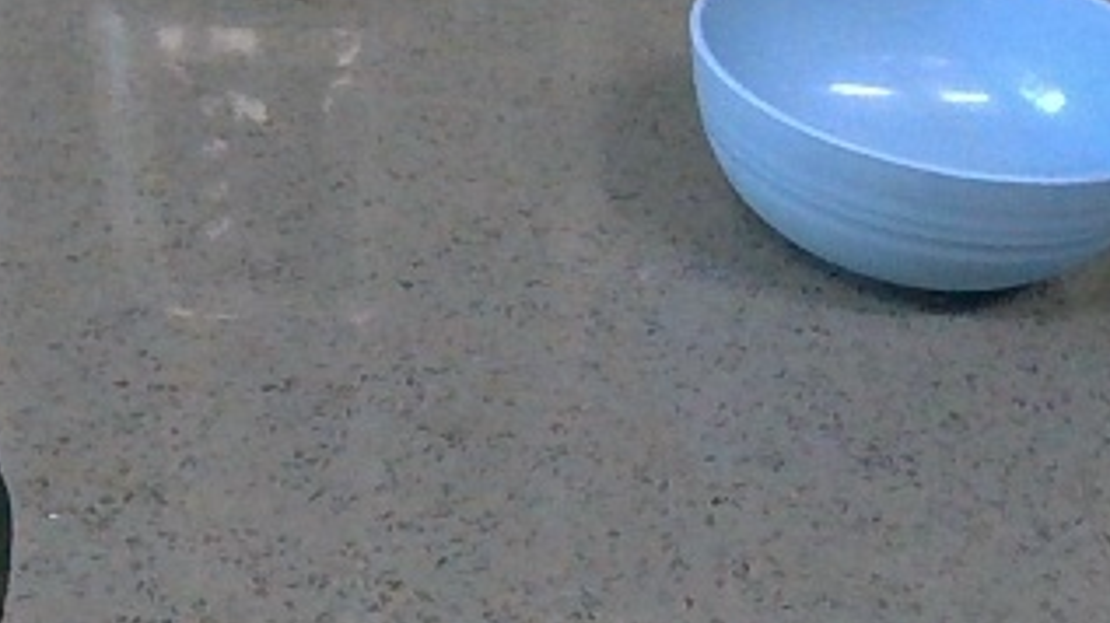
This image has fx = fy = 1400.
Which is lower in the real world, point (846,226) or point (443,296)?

point (443,296)

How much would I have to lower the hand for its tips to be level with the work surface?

around 145 mm

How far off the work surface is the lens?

around 217 mm

